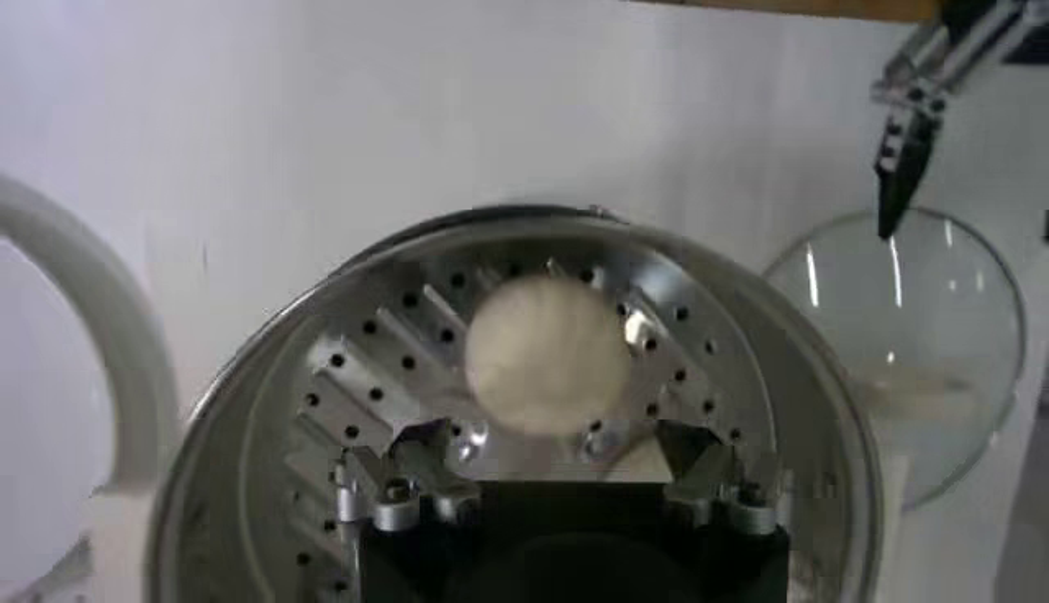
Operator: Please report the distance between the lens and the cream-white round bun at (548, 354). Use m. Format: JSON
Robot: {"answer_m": 0.225}
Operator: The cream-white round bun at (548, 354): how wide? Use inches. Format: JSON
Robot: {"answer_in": 2.9}
